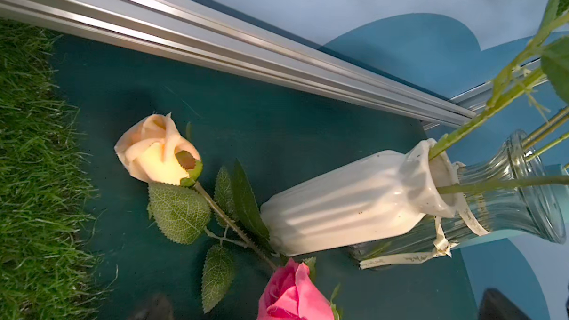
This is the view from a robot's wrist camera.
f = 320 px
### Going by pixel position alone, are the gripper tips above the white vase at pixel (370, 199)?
no

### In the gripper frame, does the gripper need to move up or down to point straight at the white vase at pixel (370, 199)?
down

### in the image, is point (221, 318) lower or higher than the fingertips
lower

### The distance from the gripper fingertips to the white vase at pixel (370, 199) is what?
5.0in

